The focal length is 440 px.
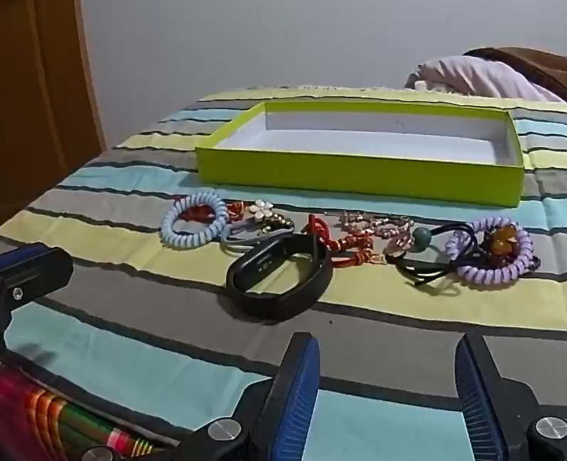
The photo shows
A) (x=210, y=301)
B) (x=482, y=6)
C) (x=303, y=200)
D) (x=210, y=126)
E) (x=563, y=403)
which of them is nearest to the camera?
(x=563, y=403)

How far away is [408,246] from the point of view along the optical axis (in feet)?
0.901

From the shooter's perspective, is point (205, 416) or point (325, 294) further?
point (325, 294)

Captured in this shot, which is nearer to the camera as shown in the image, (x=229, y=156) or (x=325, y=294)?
(x=325, y=294)

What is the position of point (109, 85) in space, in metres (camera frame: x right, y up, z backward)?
(-0.648, 0.505, -1.429)

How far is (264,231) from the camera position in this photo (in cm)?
31.4

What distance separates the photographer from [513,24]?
4.707 feet

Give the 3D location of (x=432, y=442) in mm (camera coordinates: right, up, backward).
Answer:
(56, -86, -155)

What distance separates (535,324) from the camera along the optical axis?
19.9cm

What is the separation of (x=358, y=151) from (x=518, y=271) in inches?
8.92

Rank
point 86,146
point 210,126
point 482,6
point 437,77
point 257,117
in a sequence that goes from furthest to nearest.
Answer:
point 482,6 → point 86,146 → point 437,77 → point 210,126 → point 257,117

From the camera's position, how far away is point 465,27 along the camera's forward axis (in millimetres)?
1435

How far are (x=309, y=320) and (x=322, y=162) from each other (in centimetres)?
15.2

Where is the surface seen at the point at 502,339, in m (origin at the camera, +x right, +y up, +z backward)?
(0.109, -0.056, -0.196)

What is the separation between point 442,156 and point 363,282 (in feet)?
0.643

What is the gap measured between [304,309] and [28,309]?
198mm

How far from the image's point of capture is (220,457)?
0.241 feet

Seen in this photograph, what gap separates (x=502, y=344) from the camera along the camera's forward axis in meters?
0.193

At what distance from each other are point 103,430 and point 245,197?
22.9cm

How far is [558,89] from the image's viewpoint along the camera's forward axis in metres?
0.648

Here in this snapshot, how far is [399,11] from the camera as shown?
139.0 centimetres

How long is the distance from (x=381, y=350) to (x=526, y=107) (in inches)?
18.06

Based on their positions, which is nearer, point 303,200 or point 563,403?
point 563,403
